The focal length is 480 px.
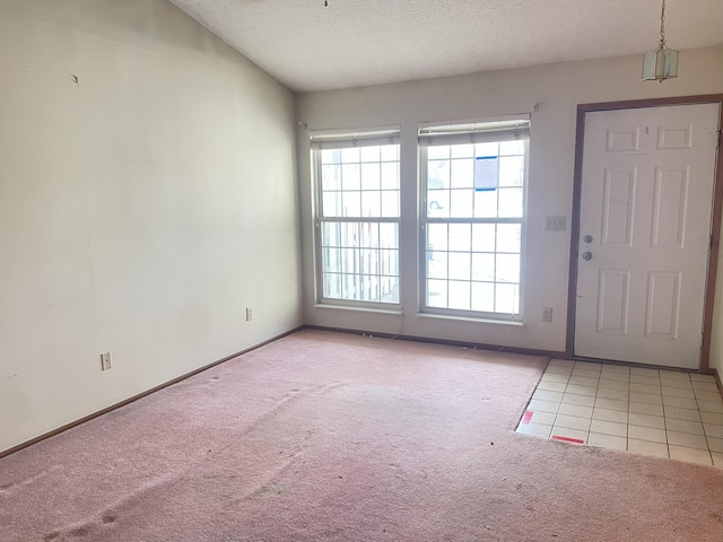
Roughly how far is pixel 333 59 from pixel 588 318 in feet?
9.74

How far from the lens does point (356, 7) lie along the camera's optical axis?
326 cm

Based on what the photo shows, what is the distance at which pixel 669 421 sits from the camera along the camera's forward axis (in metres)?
2.80

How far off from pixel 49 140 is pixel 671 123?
4.05 meters

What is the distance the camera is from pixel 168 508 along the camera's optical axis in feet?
6.73

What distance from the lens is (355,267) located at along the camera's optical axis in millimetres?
4855

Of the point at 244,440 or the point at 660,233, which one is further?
the point at 660,233

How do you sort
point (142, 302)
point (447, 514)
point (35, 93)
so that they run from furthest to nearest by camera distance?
point (142, 302), point (35, 93), point (447, 514)

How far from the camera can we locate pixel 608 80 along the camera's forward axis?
11.8 ft

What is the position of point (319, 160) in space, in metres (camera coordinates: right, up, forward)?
(-0.42, 1.10, 4.80)

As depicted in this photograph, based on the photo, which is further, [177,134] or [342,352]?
[342,352]

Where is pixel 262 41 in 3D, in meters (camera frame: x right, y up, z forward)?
(-0.77, 1.80, 3.77)

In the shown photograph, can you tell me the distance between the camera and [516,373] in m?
3.61

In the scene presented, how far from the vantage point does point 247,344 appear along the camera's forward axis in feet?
14.0

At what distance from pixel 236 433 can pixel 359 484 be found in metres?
0.87

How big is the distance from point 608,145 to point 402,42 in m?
1.75

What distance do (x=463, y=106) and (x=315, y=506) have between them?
10.8 ft

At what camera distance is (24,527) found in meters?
1.95

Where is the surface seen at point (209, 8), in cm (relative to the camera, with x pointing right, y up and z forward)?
(-106, 183, 336)

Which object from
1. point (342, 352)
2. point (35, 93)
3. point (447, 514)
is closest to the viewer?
point (447, 514)

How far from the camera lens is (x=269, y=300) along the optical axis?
450cm

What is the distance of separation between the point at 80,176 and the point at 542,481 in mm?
2954

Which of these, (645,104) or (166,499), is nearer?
(166,499)
